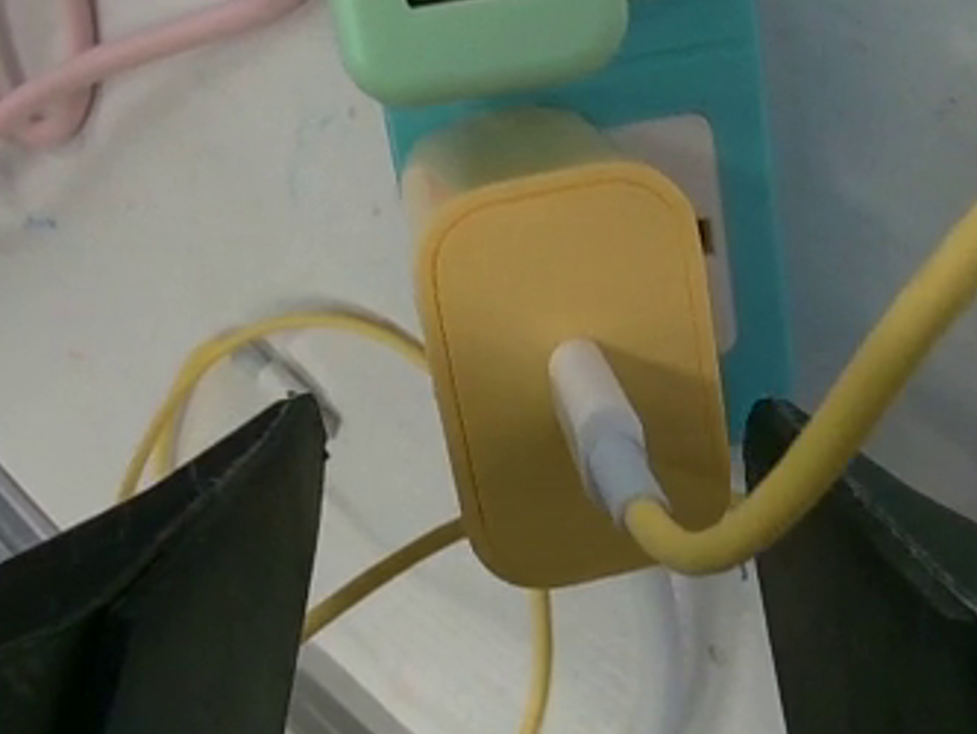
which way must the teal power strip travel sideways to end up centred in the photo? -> left
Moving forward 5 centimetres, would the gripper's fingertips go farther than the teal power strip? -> yes
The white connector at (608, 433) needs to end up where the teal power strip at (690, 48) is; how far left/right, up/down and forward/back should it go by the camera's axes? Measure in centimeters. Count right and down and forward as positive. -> [1.2, -4.2, 3.9]
